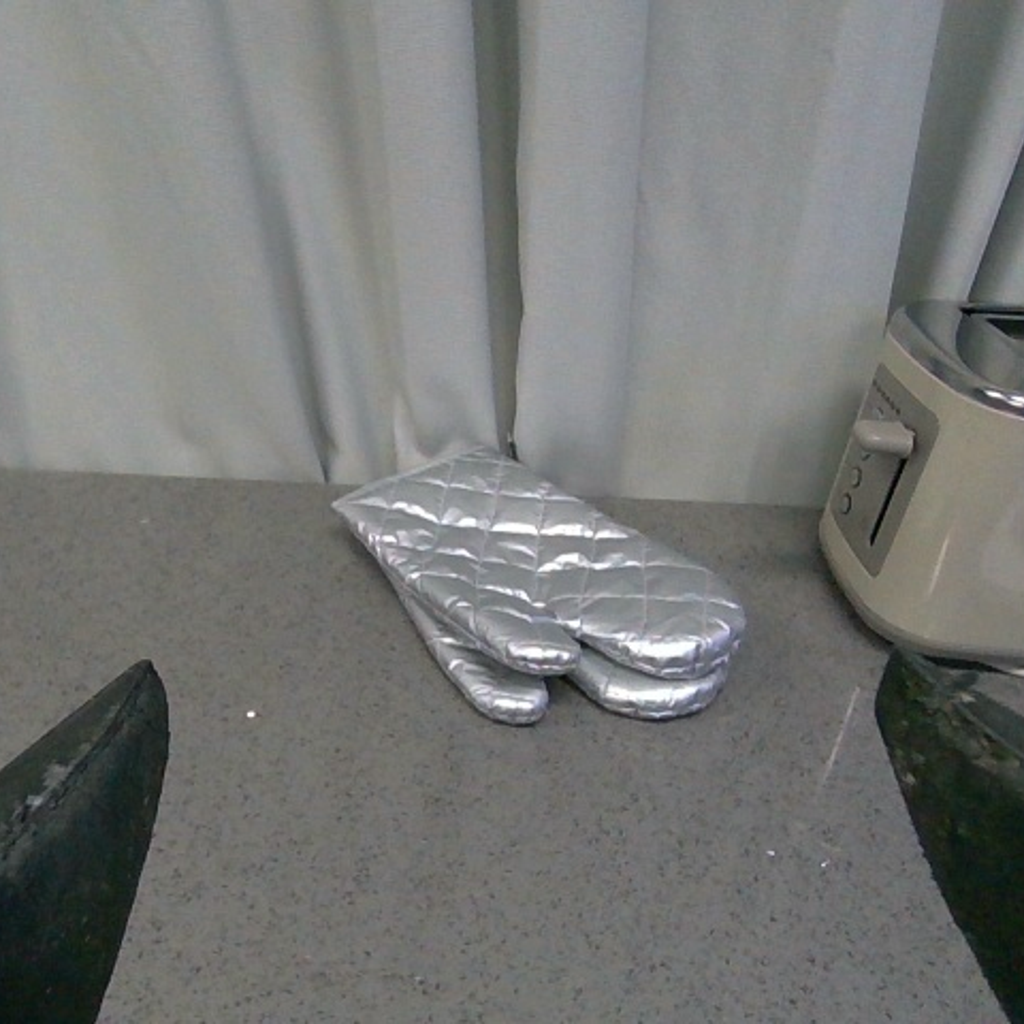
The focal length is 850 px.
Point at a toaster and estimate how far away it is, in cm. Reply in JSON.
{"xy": [967, 532], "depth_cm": 47.9}
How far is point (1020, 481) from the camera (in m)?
0.453
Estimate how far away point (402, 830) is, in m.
0.421
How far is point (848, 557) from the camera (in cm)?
56.8
